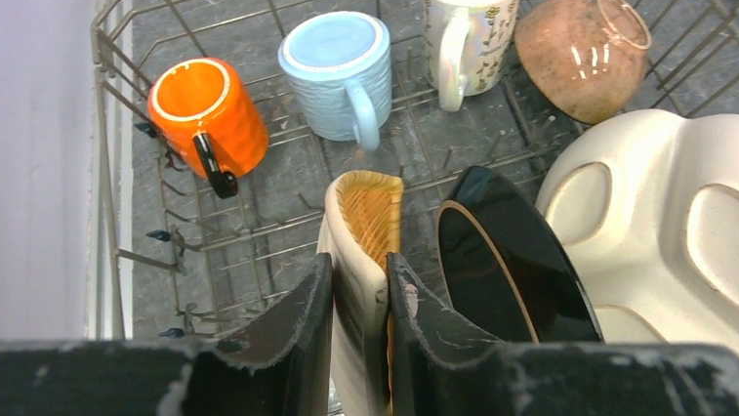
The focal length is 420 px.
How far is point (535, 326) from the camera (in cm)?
21.1
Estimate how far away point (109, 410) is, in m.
0.031
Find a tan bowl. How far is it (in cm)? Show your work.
Pixel: (582, 35)
Edges: (545, 0), (629, 99)
Span in the image = √((629 − 545)² + (99 − 0)²) = 130 px
Actual span ≈ 11.5 cm
Distance = focal length × actual span ÷ span in the image = 420 × 11.5 ÷ 130 = 37.2 cm
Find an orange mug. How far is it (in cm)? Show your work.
Pixel: (205, 117)
Edges: (173, 66), (247, 171)
Span in the image = √((247 − 173)² + (171 − 66)²) = 128 px
Actual span ≈ 11.3 cm
Distance = focal length × actual span ÷ span in the image = 420 × 11.3 ÷ 128 = 37.1 cm
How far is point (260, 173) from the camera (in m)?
0.477
